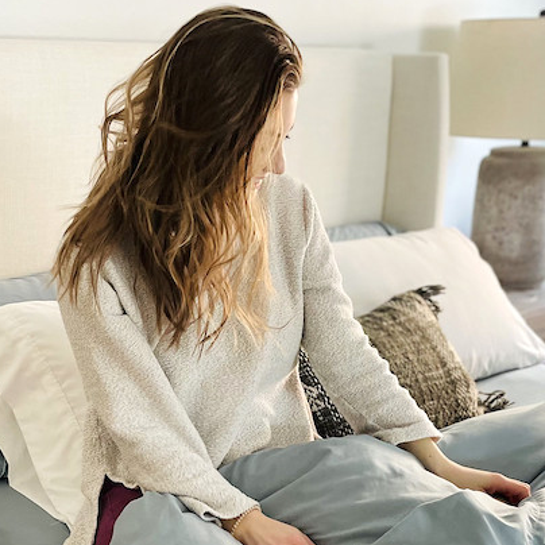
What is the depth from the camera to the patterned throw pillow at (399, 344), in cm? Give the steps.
Opposite edges: (299, 353), (510, 402)
Actual span across the view ≈ 40.7 cm
Apparent span = sqrt((510 - 299)^2 + (402 - 353)^2) = 217 px
Focal length ≈ 1070 px
Depth = focal length * actual span / apparent span = 1070 * 40.7 / 217 = 200.7 cm
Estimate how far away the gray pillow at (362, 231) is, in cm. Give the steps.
Opposite edges: (328, 236), (396, 228)
Actual span across the view ≈ 16.4 cm
Apparent span = sqrt((396 - 328)^2 + (236 - 228)^2) = 68 px
Depth = focal length * actual span / apparent span = 1070 * 16.4 / 68 = 258.1 cm
